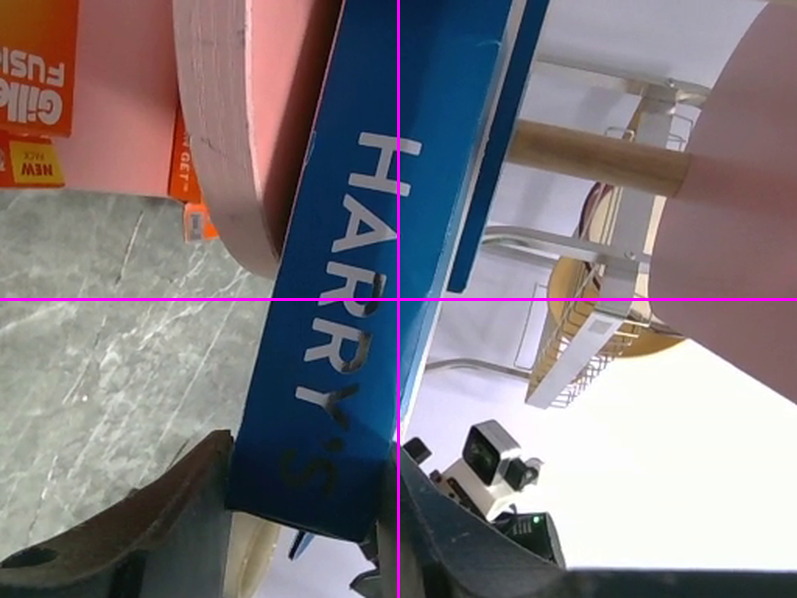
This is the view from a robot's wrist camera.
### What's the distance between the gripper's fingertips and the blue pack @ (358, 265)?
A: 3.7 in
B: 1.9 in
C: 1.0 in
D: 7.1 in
B

